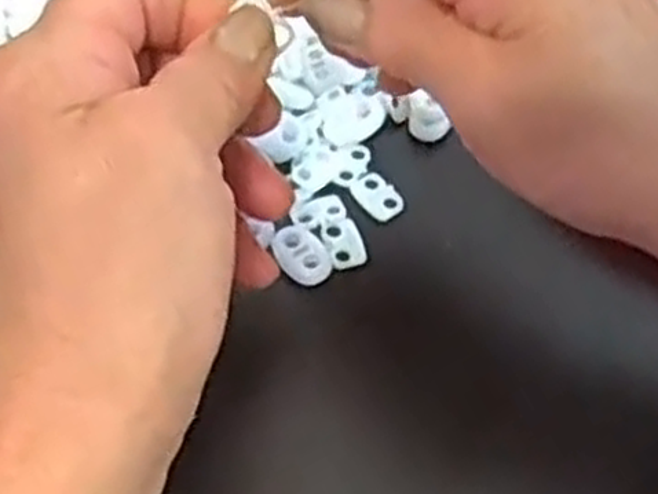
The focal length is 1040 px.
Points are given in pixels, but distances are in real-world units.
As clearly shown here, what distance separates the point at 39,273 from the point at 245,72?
7.7cm

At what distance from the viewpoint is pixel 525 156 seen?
237 millimetres

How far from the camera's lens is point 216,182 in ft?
0.771

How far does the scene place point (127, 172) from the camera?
0.715 ft

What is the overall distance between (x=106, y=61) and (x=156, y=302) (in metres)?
0.058

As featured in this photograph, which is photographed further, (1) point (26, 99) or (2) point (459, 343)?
(2) point (459, 343)

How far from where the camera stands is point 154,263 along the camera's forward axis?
220 millimetres

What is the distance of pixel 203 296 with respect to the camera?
9.02 inches

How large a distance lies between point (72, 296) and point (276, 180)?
8.9 centimetres

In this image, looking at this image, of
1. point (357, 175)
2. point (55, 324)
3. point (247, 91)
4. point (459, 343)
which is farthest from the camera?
point (459, 343)

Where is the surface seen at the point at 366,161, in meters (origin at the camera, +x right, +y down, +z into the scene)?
(0.013, -0.030, 0.366)

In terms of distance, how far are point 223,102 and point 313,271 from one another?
10.2 centimetres

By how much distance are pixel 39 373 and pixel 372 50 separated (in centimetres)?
11.5

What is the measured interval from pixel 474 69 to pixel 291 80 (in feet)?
0.487

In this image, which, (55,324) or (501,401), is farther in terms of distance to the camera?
(501,401)

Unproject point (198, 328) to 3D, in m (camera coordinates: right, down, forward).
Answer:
(-0.028, 0.018, 0.228)

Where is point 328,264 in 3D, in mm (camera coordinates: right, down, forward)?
(0, 6, 341)

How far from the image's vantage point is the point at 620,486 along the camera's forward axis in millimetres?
372

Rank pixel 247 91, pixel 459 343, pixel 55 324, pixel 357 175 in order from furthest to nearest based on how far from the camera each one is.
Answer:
pixel 459 343 → pixel 357 175 → pixel 247 91 → pixel 55 324

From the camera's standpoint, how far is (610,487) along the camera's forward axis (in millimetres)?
374

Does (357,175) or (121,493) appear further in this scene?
(357,175)

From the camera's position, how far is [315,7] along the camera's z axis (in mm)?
270

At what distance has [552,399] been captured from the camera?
385 millimetres
